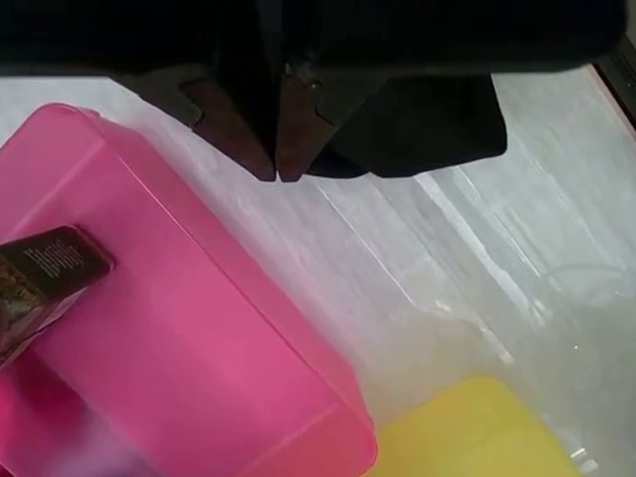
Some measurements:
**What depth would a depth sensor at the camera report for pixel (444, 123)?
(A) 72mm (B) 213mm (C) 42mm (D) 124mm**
B

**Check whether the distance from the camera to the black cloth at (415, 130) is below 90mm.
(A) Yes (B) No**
B

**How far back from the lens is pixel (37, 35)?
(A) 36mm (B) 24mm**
A

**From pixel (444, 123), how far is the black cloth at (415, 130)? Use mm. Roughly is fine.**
15mm.

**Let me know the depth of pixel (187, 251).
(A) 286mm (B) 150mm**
A

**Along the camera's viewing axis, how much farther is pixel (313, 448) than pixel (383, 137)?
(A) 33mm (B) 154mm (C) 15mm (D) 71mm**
D

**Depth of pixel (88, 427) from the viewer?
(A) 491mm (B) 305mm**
B

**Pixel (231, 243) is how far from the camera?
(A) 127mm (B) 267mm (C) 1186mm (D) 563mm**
B

